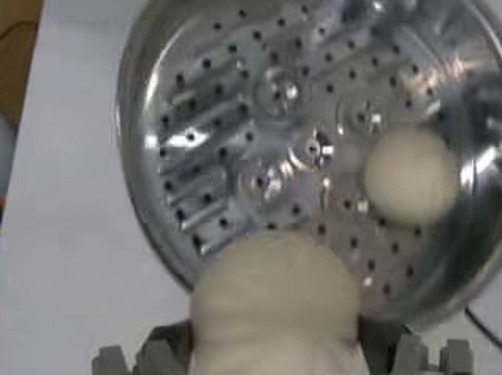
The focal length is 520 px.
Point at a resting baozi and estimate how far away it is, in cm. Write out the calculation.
Position in the image: (412, 176)
Endpoints: (410, 127), (410, 227)
Span in pixels = 227 - 127 = 100 px
Real span: about 7.8 cm
Depth = focal length * real span / span in pixels = 520 * 7.8 / 100 = 40.6 cm
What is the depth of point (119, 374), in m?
0.161
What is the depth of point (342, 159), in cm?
42.0
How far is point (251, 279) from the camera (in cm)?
23.4
